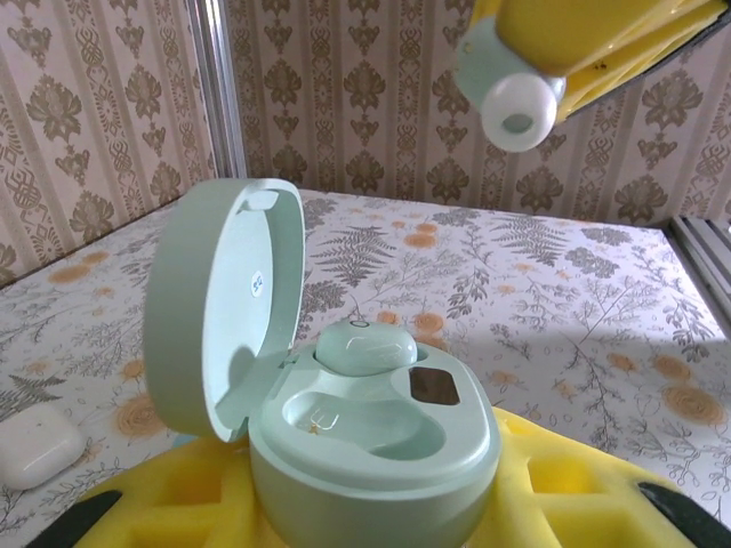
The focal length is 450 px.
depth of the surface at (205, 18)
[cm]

Approximately 68.9 centimetres.

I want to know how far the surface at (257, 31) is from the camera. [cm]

70.2 centimetres or so.

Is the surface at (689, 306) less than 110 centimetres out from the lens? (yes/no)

Yes.

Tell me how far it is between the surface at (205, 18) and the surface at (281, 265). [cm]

I get 74.9 centimetres.

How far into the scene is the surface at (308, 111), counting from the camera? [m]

It's about 0.737 metres away.

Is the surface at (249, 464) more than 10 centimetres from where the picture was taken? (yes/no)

No.

